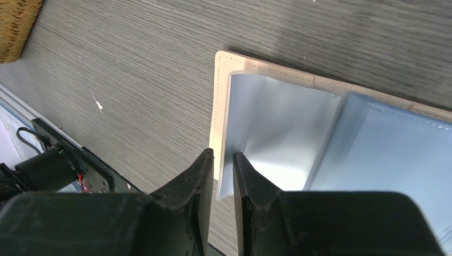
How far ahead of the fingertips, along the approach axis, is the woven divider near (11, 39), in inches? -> Approx. 6.3 in.
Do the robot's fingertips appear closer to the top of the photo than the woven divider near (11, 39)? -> No.
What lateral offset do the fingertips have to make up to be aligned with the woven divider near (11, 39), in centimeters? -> I'd say 24.2 cm left.
